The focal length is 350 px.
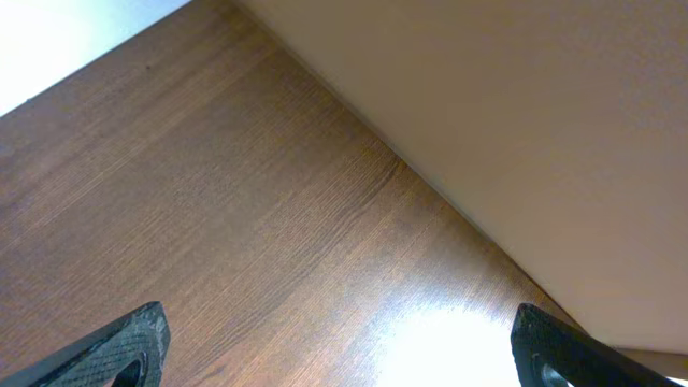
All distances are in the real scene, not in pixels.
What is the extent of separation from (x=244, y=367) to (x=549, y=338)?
0.418 metres

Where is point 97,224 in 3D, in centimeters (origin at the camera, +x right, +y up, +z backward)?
(-30.4, -4.0, -43.1)

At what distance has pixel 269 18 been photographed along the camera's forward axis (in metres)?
0.531

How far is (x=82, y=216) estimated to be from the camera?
43.0cm

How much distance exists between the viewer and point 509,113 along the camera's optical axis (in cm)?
35.3

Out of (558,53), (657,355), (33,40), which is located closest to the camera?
(558,53)

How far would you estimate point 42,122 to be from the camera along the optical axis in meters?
0.451

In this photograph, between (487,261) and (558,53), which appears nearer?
(558,53)

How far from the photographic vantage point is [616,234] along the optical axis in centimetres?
36.5

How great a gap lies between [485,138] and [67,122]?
532 mm

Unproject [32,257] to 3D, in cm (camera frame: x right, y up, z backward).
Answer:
(-36.4, -7.7, -40.8)

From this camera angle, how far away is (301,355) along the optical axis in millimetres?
435

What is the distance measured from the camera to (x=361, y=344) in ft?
1.486

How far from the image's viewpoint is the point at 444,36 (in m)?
0.344

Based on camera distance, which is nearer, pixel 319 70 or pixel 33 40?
pixel 33 40

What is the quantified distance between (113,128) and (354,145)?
33.3 cm

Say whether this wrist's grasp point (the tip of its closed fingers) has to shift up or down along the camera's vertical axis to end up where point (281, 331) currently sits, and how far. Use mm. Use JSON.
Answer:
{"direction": "down", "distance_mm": 140}

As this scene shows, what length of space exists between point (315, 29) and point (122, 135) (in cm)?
29.9

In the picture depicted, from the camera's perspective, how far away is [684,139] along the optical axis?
10.38 inches

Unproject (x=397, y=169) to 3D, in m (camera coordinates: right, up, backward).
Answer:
(0.086, 0.035, -0.532)

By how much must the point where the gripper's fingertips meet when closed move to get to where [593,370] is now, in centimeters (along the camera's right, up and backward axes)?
(4.8, 0.1, 3.0)

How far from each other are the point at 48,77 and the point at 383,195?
0.475m

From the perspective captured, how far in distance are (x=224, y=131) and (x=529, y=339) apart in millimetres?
477

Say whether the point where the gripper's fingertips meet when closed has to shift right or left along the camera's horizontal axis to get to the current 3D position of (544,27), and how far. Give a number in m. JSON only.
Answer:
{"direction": "right", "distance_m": 0.163}

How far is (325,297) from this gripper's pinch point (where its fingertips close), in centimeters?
38.0

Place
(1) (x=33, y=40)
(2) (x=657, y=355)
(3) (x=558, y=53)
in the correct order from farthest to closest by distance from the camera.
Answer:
(2) (x=657, y=355)
(1) (x=33, y=40)
(3) (x=558, y=53)
